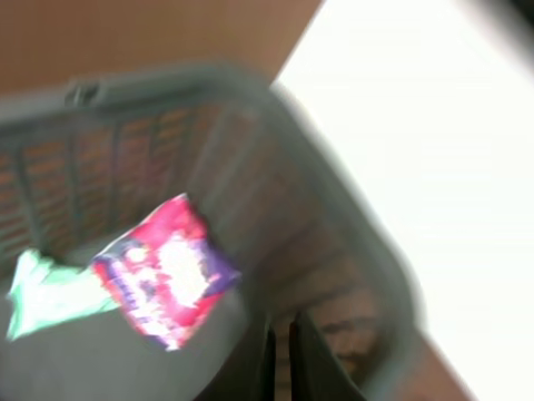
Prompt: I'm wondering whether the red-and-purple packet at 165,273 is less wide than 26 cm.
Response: yes

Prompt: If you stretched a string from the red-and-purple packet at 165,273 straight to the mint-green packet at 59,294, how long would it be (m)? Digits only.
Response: 0.106

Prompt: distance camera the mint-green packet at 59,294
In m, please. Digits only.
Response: 0.369

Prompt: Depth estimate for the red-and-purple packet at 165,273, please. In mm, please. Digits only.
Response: 409

